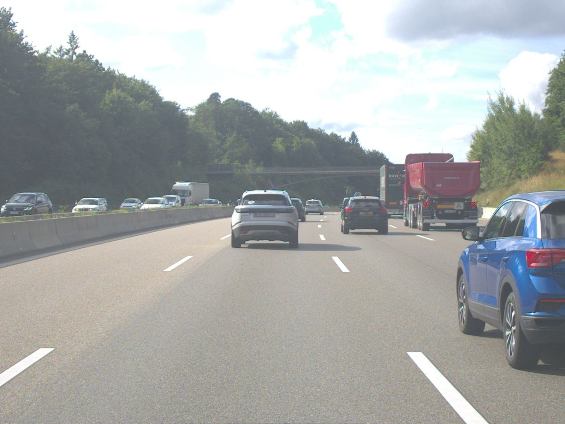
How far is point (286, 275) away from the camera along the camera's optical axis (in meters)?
22.5

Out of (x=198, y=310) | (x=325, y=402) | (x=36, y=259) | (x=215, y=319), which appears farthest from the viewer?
(x=36, y=259)

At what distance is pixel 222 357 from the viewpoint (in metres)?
11.3

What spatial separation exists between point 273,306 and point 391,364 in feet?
18.4

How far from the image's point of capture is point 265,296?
58.8ft

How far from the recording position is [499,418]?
8.28 m

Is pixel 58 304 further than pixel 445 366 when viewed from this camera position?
Yes

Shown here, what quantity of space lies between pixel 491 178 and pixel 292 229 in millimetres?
20318

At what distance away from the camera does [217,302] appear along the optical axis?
1694 centimetres

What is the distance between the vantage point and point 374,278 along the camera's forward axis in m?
21.8

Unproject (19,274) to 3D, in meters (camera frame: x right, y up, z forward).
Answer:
(-4.91, -1.16, 22.58)

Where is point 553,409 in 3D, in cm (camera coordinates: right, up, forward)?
(194, -141, 868)

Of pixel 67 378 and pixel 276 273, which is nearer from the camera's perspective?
pixel 67 378

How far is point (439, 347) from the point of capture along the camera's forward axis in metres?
12.2

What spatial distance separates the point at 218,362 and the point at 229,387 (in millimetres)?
1491

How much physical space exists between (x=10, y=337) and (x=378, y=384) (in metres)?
4.78

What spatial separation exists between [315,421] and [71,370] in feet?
10.0

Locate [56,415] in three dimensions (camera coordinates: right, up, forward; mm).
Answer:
(-1545, -1384, 8283)

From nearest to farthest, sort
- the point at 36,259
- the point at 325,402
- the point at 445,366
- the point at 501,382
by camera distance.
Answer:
the point at 325,402
the point at 501,382
the point at 445,366
the point at 36,259

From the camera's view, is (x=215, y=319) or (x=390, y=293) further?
(x=390, y=293)

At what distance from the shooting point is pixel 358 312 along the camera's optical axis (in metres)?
15.6

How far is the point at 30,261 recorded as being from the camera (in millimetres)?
26693

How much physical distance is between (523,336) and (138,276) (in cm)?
1278
